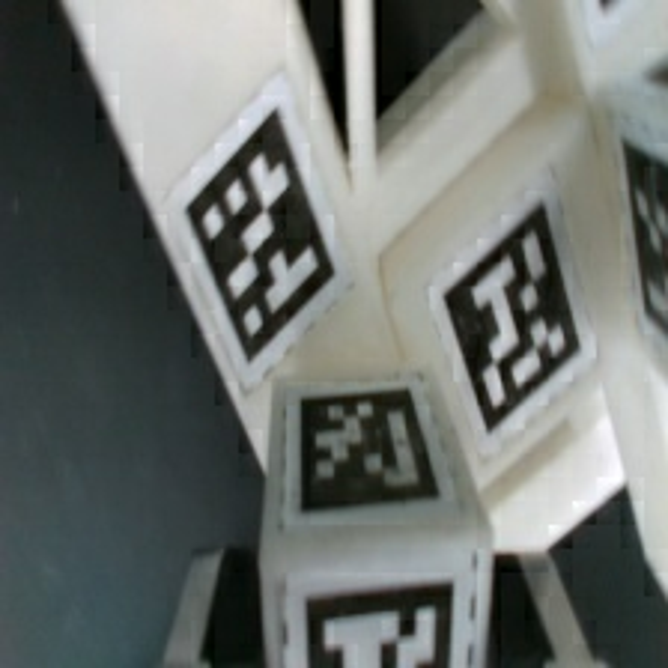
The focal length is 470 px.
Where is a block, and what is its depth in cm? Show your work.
Location: (377, 550)
Endpoints: (263, 521), (484, 521)
Apparent size = 484 - 263 = 221 px
Real size ≈ 2.9 cm
Depth = focal length · real size / apparent size = 470 · 2.9 / 221 = 6.2 cm
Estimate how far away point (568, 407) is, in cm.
9.5
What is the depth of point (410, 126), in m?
0.096
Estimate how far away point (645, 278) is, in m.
0.082
